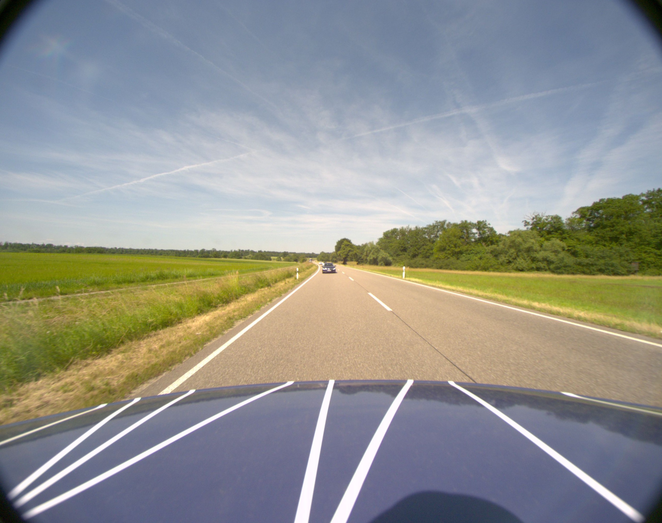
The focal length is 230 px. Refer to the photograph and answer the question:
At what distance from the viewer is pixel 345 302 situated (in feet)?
31.0

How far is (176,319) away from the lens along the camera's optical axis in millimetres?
6715

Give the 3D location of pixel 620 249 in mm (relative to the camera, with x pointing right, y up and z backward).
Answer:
(74791, 3746, -60337)

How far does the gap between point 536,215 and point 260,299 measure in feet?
324

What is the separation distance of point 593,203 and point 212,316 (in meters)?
113

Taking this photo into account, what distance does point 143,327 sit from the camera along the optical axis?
5614 mm

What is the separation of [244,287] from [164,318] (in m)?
6.42

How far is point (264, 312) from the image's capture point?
8.04 meters

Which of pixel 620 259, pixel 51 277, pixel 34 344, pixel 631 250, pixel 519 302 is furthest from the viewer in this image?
pixel 631 250

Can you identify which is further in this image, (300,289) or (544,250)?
(544,250)

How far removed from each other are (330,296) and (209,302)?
206 inches

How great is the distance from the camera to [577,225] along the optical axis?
239 ft

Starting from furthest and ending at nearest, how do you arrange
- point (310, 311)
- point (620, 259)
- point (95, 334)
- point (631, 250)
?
1. point (631, 250)
2. point (620, 259)
3. point (310, 311)
4. point (95, 334)

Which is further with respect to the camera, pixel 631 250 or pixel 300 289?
pixel 631 250

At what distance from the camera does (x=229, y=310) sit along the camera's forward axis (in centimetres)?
866

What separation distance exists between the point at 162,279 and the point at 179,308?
12.5 meters

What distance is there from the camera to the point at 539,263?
66148mm

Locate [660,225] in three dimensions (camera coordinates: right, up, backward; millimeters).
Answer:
(86847, 10256, -61599)

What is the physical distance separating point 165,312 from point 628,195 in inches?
4623

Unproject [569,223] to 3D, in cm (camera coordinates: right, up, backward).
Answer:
(7552, 1283, -7415)

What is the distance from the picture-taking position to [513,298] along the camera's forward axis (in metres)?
10.5

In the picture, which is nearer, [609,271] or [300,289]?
[300,289]

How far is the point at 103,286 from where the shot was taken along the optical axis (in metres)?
12.7
